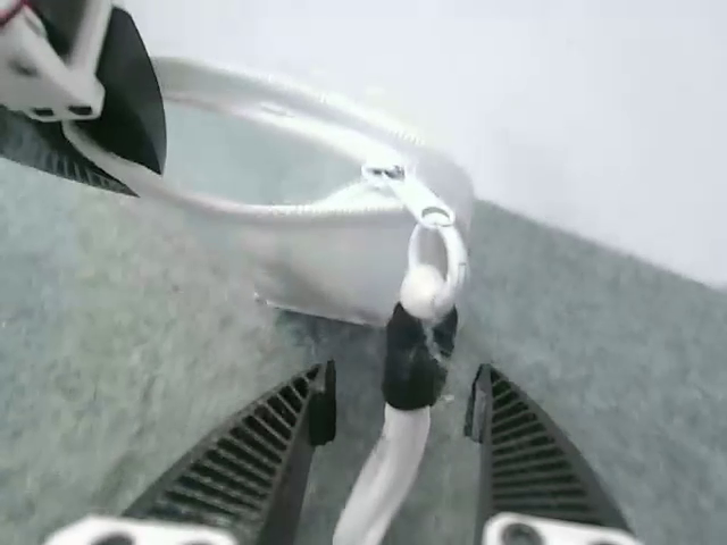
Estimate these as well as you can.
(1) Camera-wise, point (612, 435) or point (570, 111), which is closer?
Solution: point (612, 435)
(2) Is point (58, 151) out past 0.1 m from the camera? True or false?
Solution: true
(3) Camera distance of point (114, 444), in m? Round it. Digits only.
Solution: 0.25
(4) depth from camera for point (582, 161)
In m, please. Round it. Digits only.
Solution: 0.40
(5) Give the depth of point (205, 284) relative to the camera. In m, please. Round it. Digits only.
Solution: 0.34
